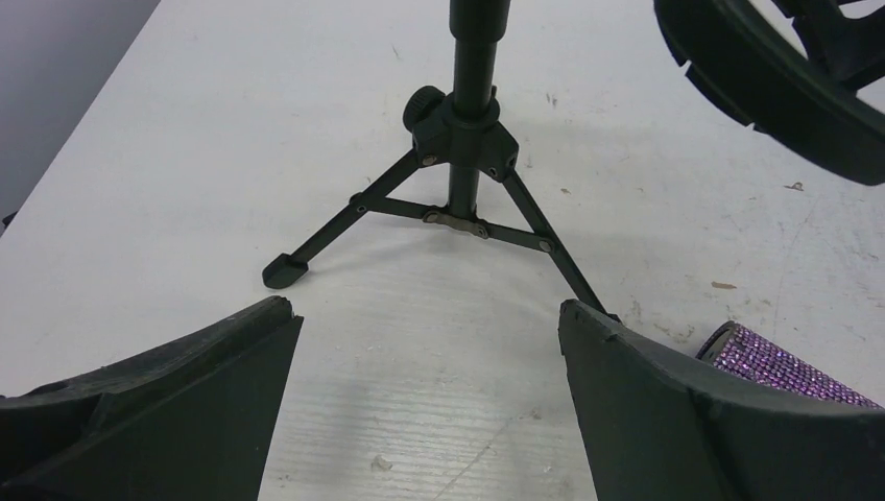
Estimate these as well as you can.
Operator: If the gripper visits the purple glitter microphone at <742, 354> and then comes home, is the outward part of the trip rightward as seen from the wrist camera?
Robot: yes
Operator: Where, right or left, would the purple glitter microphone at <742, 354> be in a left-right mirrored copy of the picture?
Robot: left
